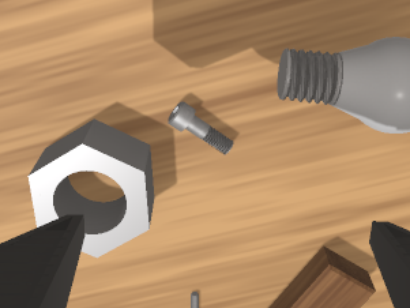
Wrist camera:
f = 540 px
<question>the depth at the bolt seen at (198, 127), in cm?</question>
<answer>18.6</answer>
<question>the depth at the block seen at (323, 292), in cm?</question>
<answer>21.1</answer>
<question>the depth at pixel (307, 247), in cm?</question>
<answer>21.8</answer>
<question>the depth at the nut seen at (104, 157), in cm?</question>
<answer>17.7</answer>
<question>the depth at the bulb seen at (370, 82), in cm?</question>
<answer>15.9</answer>
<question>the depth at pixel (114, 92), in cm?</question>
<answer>18.8</answer>
